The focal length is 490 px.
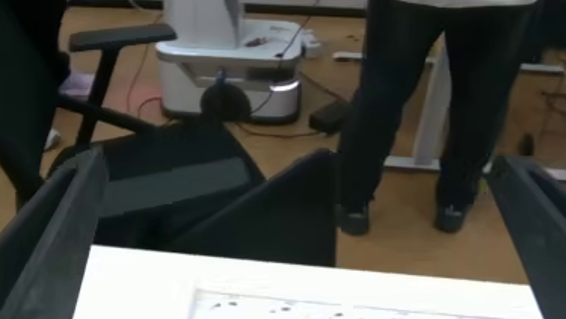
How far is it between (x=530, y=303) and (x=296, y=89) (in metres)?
1.61

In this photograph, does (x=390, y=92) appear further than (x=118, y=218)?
Yes

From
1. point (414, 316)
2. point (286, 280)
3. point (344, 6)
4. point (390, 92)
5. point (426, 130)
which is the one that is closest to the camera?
point (414, 316)

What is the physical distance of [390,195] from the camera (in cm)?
166.3

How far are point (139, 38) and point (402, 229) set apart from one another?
97.1 cm

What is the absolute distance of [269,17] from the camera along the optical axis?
3.14 m

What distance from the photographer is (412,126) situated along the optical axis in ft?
6.74

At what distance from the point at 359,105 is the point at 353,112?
1.30 inches

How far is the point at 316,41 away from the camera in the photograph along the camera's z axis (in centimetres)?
261.9

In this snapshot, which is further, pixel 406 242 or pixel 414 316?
pixel 406 242

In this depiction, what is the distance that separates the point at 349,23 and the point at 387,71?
194.5 cm

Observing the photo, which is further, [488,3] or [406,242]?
[406,242]

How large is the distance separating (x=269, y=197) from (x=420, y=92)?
6.110 ft

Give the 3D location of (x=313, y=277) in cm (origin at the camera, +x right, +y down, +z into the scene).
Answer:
(2.6, 10.2, 42.0)

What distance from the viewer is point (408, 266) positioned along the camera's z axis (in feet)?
4.60

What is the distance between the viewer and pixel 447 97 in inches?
63.15

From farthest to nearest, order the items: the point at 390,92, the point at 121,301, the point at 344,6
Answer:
1. the point at 344,6
2. the point at 390,92
3. the point at 121,301

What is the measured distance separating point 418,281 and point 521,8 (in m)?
0.96

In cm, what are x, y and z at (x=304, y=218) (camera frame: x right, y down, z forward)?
(2.8, 8.0, 65.8)

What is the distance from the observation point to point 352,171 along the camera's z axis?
1.36 metres

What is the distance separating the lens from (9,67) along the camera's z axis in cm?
74.2

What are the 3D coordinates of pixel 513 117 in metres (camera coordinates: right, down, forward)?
(0.989, -0.179, 2.145)

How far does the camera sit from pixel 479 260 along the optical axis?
56.43 inches
